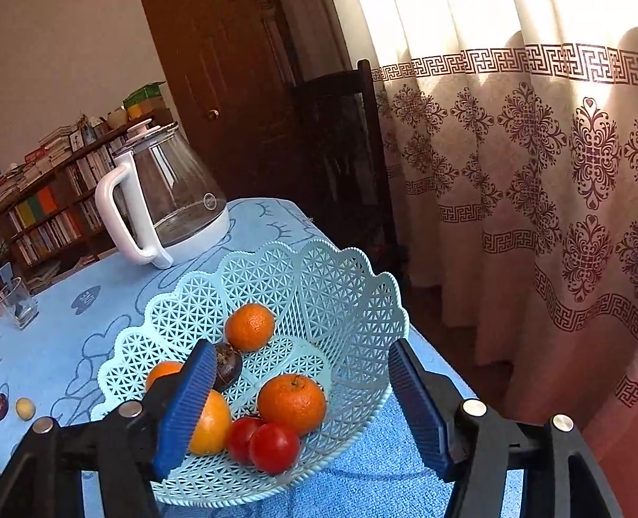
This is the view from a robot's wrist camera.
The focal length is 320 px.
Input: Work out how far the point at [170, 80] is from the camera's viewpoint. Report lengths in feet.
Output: 5.3 ft
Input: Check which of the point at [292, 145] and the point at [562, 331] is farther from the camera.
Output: the point at [292, 145]
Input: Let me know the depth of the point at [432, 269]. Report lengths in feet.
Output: 3.7 ft
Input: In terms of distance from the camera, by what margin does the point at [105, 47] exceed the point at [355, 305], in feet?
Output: 3.8 ft
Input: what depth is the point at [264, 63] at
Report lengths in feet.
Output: 5.5 ft
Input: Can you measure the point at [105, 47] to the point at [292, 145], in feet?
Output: 4.7 ft
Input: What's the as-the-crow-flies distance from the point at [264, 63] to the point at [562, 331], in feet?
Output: 6.4 ft
